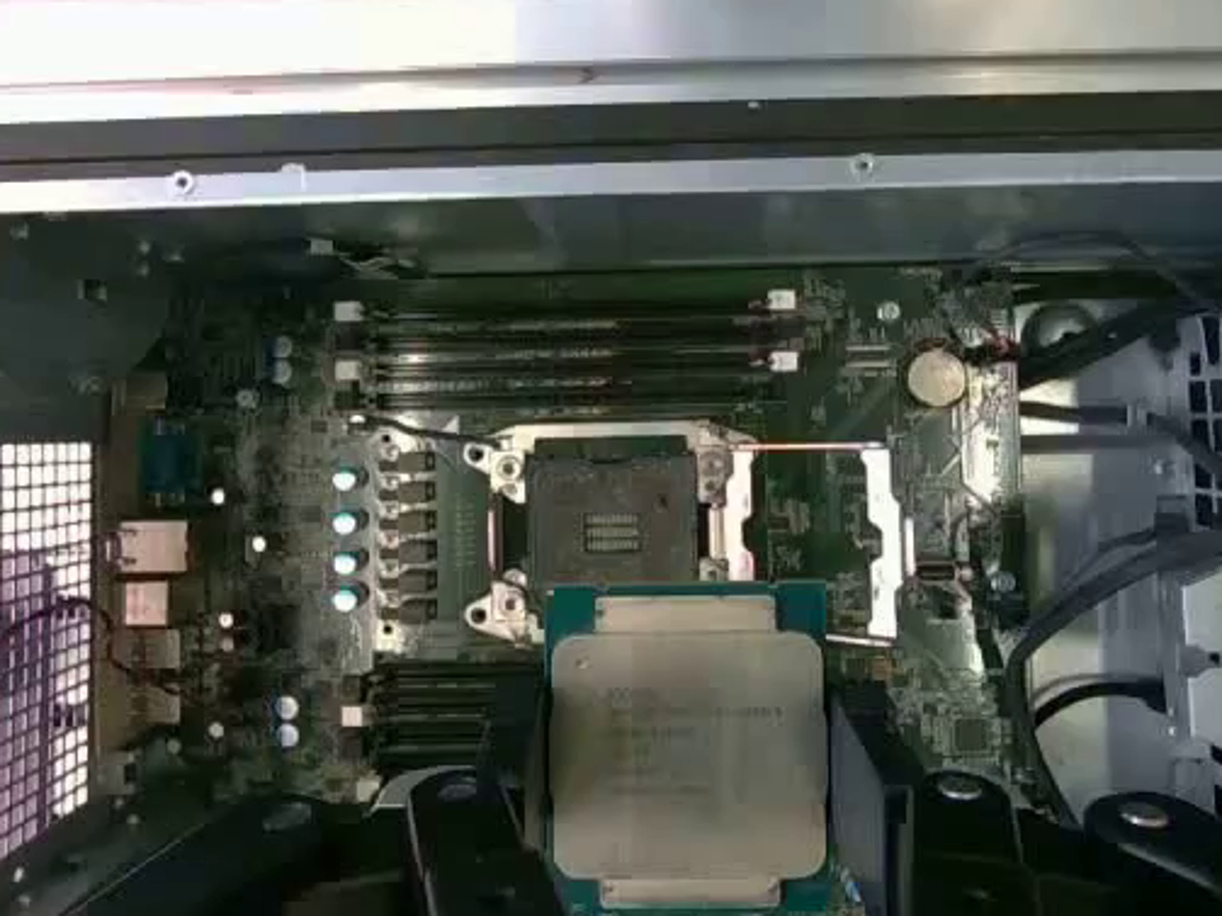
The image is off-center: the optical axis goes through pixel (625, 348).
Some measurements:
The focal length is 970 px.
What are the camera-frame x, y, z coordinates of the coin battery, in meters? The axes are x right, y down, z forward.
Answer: [0.107, 0.010, 0.332]
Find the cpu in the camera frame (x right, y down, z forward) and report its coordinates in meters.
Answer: [0.010, 0.063, 0.150]
